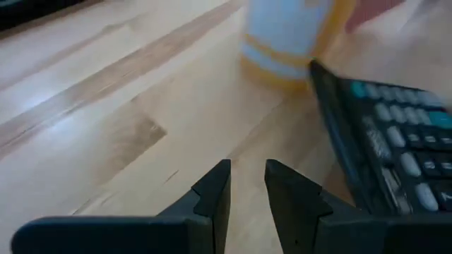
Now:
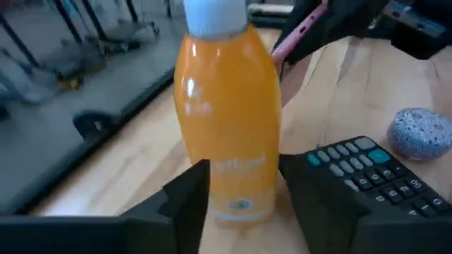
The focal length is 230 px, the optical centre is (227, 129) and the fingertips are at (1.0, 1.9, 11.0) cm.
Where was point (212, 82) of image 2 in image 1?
out of view
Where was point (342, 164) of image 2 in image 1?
[393, 109]
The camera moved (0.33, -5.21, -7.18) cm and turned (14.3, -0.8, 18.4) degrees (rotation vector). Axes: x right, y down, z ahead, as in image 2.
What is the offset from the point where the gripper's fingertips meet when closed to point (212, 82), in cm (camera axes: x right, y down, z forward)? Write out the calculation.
Same point in image 1: out of view, so can't triangulate
Depth by eye ≈ 12.4 cm
Right of the camera = (x − centre x) × depth ÷ focal length = (212 − 227) × 12.4 ÷ 230 = -0.8 cm
Down from the camera = (y − centre y) × depth ÷ focal length = (82 − 129) × 12.4 ÷ 230 = -2.5 cm
From the fingertips = (right, down, depth) − fingertips = (-0.8, -2.5, 12.4) − (1.0, 1.9, 11.0) = (-1.8, -4.4, 1.4) cm
Between the fingers? no
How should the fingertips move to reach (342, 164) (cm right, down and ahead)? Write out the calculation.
Same point in image 1: (393, 109)
Lens distortion: small
With the camera's turn undone = (393, 109) rotated by (-14.3, 0.8, -18.4) degrees = (389, 114)
Shift in y = 114 − 164 = -50 px
Pixels from centre = 114 − 129 = -15 px
Depth = (focal length × move down − pixels from centre × move ahead) ÷ shift = (230 × (-5.21) − (-15) × (-7.18)) ÷ (-50) = (-1198.3 − 107.7) ÷ (-50) = -1306 ÷ (-50) = 26.1 cm
Right of the camera ≈ 13.1 cm
Down from the camera ≈ 4.1 cm
From the fingertips = (right, down, depth) − fingertips = (13.1, 4.1, 26.1) − (1.0, 1.9, 11.0) = (12.1, 2.2, 15.1) cm
Between the fingers? no
